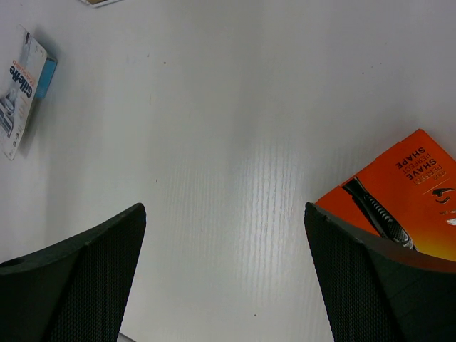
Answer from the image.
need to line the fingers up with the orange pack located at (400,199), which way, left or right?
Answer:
To reach the orange pack located at (400,199), the hand has to go right.
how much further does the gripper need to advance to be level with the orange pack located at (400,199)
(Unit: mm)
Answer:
The approach-axis offset between the TCP and the orange pack located at (400,199) is 27 mm.
